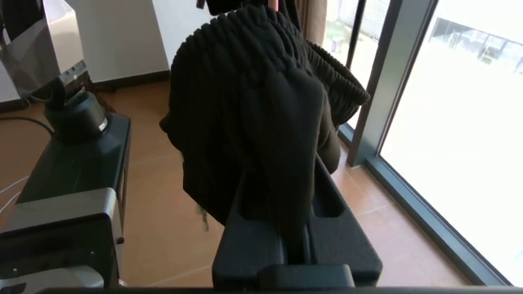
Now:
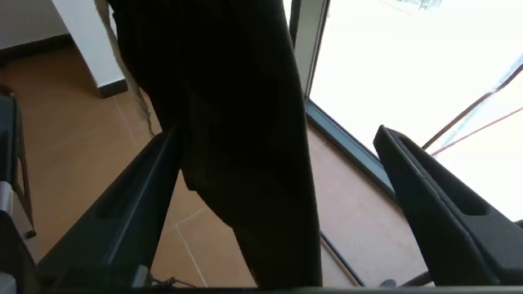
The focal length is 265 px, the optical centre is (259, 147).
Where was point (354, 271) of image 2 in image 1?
out of view
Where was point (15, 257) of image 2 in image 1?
[107, 258]
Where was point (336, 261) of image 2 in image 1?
out of view
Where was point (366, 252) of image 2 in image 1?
out of view
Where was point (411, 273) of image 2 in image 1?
out of view
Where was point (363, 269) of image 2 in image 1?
out of view
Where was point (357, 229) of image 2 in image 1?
out of view
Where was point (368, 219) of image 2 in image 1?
out of view
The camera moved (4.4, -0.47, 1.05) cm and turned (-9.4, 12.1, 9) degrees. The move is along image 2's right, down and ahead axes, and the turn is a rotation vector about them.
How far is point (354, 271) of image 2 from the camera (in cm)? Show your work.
Same point in image 1: out of view, so can't triangulate
Depth by eye ≈ 108.6 cm
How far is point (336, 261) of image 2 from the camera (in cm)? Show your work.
Same point in image 1: out of view, so can't triangulate
Depth by eye ≈ 111.4 cm
